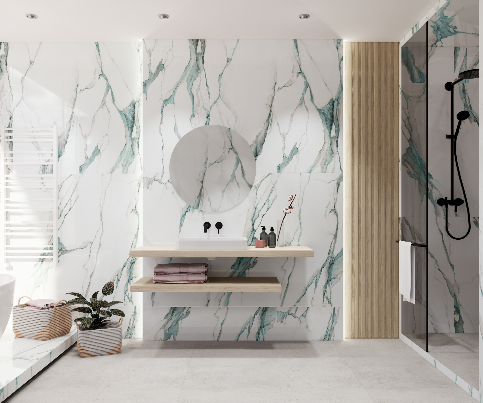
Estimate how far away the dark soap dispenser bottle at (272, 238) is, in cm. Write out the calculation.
Edge pixels: (272, 226), (272, 248)
Actual size: about 17.8 cm
Size in the image = 248 - 226 = 22 px
Focal length: about 370 px
Distance from the camera = focal length * actual size / size in the image = 370 * 17.8 / 22 = 299.4 cm
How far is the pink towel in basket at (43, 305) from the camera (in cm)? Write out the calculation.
Edge pixels: (26, 304), (65, 304)
Actual size: about 32.1 cm
Size in the image = 65 - 26 = 39 px
Distance from the camera = focal length * actual size / size in the image = 370 * 32.1 / 39 = 304.5 cm
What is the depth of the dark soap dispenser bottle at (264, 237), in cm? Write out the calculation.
Edge pixels: (264, 226), (264, 246)
Actual size: about 16.8 cm
Size in the image = 246 - 226 = 20 px
Distance from the camera = focal length * actual size / size in the image = 370 * 16.8 / 20 = 310.8 cm
